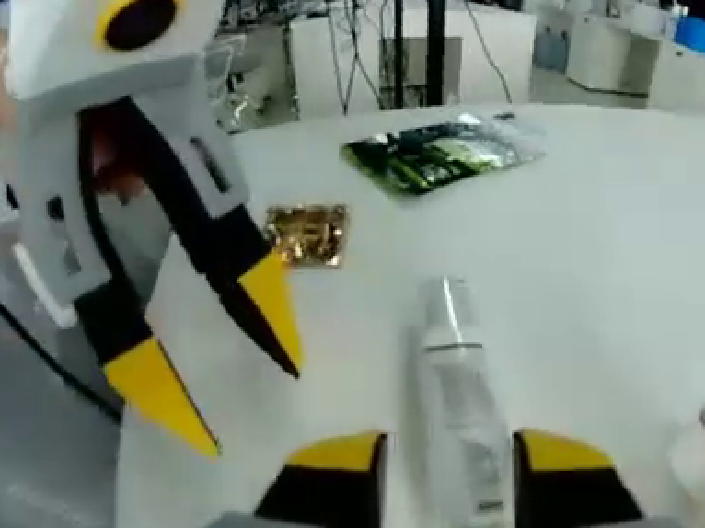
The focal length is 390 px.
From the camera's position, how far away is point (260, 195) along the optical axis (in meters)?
0.31

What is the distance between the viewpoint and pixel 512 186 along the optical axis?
282mm

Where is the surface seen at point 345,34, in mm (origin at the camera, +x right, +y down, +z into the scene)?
(-84, -1024, 1520)

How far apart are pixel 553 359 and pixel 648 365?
0.06m

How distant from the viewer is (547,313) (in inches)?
7.30

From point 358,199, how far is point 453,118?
19.1 centimetres

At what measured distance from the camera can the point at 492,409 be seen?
0.409ft

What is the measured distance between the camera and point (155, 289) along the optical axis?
239 mm

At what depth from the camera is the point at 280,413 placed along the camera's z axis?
0.17 meters

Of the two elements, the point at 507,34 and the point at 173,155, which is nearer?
the point at 173,155

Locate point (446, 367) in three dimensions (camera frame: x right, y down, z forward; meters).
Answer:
(0.035, 0.039, 0.140)

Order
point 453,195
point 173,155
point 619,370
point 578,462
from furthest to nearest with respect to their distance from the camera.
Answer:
point 453,195 > point 619,370 > point 173,155 > point 578,462

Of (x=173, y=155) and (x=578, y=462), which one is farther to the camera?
(x=173, y=155)

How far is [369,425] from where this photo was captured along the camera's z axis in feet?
0.51

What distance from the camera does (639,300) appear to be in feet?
0.59

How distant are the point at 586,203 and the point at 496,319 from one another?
0.15m

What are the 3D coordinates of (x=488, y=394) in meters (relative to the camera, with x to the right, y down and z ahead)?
(0.048, 0.048, 0.129)

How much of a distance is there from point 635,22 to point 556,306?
3405 mm

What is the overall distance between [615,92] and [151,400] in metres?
3.85

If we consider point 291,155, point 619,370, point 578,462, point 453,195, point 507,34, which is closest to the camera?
point 578,462

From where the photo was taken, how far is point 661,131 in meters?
0.37

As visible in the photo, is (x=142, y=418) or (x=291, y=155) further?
(x=291, y=155)

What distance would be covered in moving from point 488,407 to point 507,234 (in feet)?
0.48
